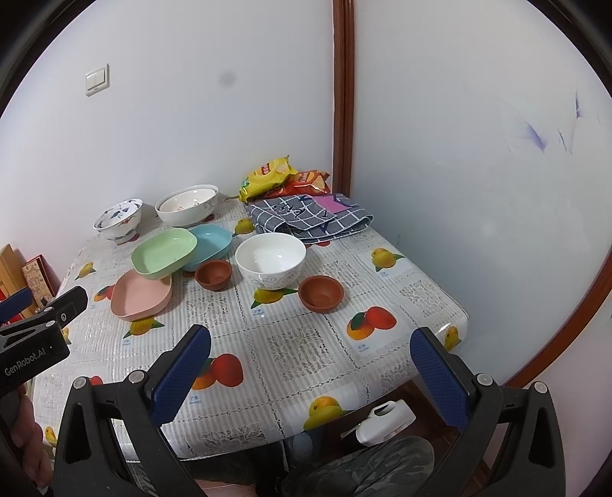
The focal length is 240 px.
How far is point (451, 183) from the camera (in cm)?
45.2
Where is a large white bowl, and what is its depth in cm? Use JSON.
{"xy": [118, 223], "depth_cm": 46.3}
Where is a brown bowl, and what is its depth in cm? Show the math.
Location: (319, 292)
Edges: (298, 294), (343, 294)
Span in the image = 343 - 298 = 45 px
Actual span ~ 7.2 cm
Distance from the camera = focal length * actual span / span in the image = 240 * 7.2 / 45 = 38.4 cm
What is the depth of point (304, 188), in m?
0.66
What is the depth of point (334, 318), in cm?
36.3
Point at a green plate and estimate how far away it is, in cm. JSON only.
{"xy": [168, 250], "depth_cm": 44.0}
